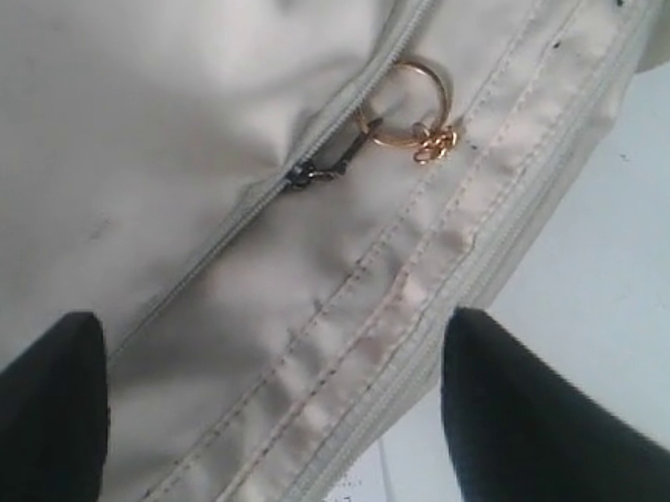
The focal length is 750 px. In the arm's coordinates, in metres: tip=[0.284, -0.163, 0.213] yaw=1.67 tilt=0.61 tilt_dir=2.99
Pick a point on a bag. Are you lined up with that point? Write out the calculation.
Bag: pixel (72, 56)
Where the gripper would land if lowered straight down: (216, 355)
Offset right in the image ~ -0.041 m
Offset up in the image ~ 0.077 m
Image right, in the arm's axes = (cos(yaw), sin(yaw)) = (cos(1.67), sin(1.67)) = (-0.099, 0.995)
Image up, in the arm's axes = (-sin(yaw), cos(yaw)) = (-0.995, -0.099)
Move = offset right * image right + offset up * image up = -0.041 * (-0.099, 0.995) + 0.077 * (-0.995, -0.099) = (-0.073, -0.048) m
New position = tip + move = (0.284, -0.163) + (-0.073, -0.048) = (0.211, -0.211) m
Distance to move = sqrt((-0.073)**2 + (-0.048)**2) = 0.087 m
Lined up (within 0.02 m)? 0.087 >= 0.02, so no
